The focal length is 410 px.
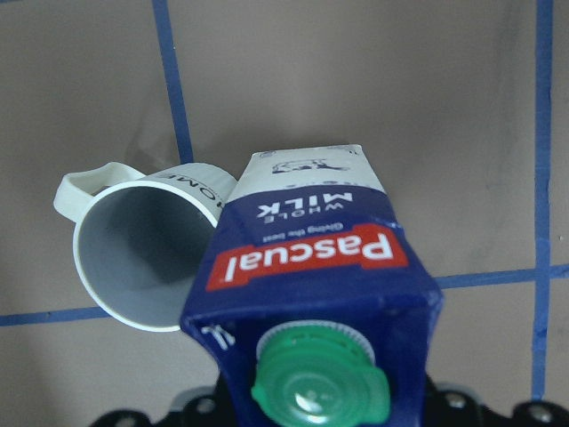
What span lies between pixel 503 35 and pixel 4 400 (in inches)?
19.19

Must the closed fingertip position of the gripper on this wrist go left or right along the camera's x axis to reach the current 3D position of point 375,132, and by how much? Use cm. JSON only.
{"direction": "right", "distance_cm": 4.7}

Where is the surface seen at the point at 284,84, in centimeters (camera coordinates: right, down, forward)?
(-0.3, -8.5, 27.6)

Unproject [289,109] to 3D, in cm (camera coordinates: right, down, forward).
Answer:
(0.0, -6.9, 28.0)

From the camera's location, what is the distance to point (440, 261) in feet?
0.979

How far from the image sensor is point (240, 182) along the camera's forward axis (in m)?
0.214

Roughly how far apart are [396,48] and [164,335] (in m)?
0.274

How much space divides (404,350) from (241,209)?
8.2 cm

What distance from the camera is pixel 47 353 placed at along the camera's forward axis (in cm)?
34.3

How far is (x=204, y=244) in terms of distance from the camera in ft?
1.002

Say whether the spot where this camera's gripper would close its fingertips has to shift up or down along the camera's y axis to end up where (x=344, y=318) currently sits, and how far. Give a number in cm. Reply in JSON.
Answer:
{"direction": "up", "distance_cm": 3.4}

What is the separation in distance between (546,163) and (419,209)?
0.088 m

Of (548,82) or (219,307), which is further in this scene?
(548,82)

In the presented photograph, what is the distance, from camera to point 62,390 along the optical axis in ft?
1.153

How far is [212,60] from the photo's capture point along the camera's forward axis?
0.275m

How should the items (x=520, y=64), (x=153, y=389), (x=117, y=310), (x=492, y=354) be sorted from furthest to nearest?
(x=153, y=389) → (x=492, y=354) → (x=520, y=64) → (x=117, y=310)

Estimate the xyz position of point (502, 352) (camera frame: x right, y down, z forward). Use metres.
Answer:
(0.162, 0.108, 0.313)

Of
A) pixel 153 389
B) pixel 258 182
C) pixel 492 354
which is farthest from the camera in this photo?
pixel 153 389

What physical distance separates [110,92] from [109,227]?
0.106 m

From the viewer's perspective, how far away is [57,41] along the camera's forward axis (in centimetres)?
27.9

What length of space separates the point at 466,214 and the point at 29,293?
342 mm

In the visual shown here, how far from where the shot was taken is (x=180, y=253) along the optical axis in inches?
12.11

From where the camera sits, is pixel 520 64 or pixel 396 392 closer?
pixel 396 392

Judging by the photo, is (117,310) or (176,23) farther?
(176,23)

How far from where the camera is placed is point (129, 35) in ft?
0.901

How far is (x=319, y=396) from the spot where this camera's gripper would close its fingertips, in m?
0.061

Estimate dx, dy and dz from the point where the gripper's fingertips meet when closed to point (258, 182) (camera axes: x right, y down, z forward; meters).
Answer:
(-0.026, -0.073, 0.034)
